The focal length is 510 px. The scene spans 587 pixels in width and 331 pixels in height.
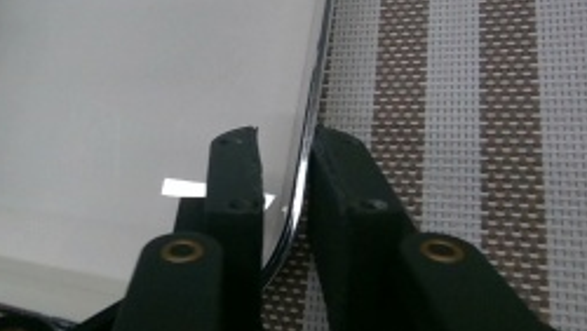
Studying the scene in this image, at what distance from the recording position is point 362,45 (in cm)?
12.5

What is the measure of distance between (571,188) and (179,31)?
0.333 ft

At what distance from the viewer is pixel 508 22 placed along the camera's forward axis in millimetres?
118

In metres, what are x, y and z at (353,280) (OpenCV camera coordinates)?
(0.008, 0.016, 0.072)

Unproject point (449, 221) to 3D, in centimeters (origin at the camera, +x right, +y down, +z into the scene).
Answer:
(3.1, 1.1, 10.7)

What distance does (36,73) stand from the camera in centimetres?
15.6

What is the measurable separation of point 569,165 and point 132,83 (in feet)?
0.348

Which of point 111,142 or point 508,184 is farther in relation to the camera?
point 111,142

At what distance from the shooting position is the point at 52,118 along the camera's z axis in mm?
145

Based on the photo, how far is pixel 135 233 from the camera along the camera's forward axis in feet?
0.377

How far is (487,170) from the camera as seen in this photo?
0.108m

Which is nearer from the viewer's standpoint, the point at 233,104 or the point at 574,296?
the point at 574,296

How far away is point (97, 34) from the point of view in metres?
0.154

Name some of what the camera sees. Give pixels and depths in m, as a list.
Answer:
- white rectangular dish (85, 80): 0.147 m

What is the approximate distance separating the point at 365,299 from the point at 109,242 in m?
0.068

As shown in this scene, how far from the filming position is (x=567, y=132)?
10.7cm

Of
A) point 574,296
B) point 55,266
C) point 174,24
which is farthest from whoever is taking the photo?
point 174,24
